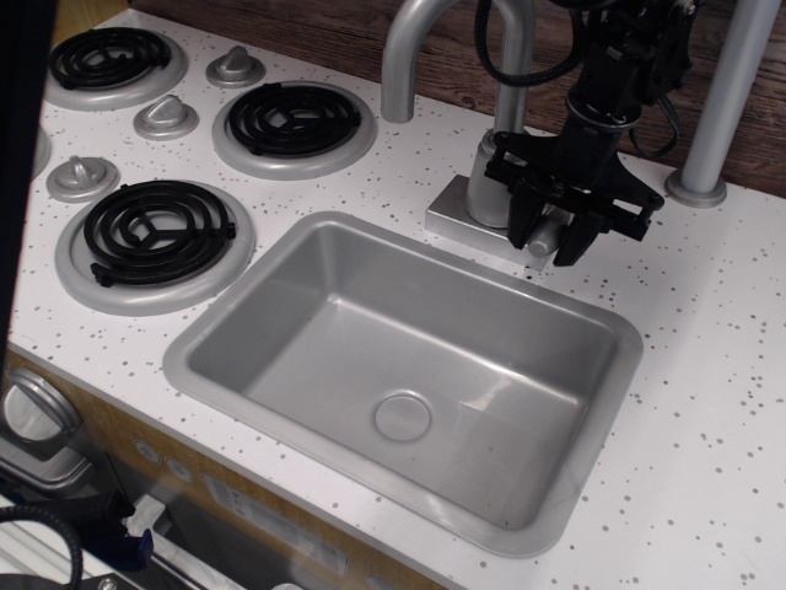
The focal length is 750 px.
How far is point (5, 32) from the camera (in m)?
0.12
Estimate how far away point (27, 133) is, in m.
0.14
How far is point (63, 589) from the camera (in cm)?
25.7
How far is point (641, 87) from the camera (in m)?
0.38
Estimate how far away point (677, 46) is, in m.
0.36
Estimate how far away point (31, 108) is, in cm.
13.5
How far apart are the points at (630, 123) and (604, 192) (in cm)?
4.6
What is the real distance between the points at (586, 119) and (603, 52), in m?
0.03
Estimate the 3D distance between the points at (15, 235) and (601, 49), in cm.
30.4
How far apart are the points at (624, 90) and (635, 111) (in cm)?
2.7
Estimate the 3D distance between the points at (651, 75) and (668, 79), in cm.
2.3
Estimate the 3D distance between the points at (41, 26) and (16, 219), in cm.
3.7
